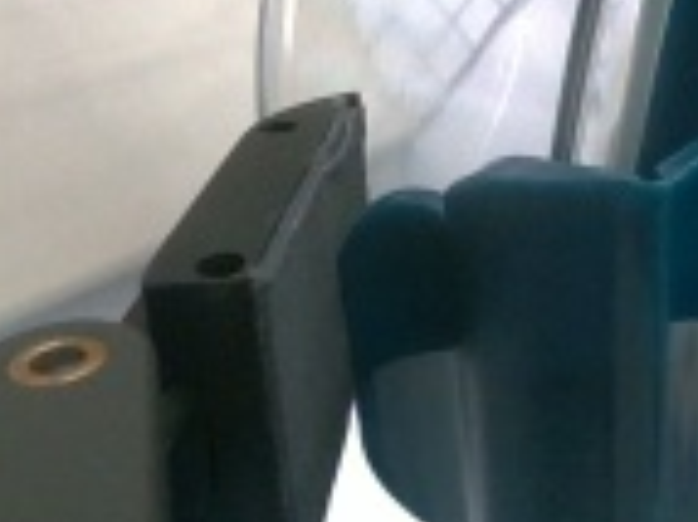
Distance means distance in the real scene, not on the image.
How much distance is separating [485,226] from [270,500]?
1.08 inches

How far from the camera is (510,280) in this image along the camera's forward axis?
89mm

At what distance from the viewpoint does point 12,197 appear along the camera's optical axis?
1.172ft

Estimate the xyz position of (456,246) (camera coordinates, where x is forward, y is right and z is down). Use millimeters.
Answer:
(92, 10, -1)

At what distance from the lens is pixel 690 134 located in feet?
0.285

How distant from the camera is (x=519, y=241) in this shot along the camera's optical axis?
0.087 metres

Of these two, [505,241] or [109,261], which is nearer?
[505,241]

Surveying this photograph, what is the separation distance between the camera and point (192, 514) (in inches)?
3.37

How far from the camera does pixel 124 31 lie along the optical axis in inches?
16.38

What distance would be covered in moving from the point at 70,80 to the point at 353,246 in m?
0.316

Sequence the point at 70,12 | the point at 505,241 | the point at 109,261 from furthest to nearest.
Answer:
the point at 70,12 → the point at 109,261 → the point at 505,241

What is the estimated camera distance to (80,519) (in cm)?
6.6

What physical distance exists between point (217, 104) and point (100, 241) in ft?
0.265

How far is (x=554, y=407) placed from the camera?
0.092 metres

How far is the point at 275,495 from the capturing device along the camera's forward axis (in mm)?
86

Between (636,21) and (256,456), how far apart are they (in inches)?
1.88

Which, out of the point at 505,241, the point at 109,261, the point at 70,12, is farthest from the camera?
the point at 70,12

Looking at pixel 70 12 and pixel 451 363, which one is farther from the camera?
pixel 70 12

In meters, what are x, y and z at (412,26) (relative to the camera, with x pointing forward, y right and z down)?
(0.128, 0.008, -0.029)

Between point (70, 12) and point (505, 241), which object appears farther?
point (70, 12)

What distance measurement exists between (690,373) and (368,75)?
63mm

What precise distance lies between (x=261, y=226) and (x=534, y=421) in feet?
0.096

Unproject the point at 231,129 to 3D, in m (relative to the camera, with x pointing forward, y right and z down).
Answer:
(0.410, -0.041, -0.050)
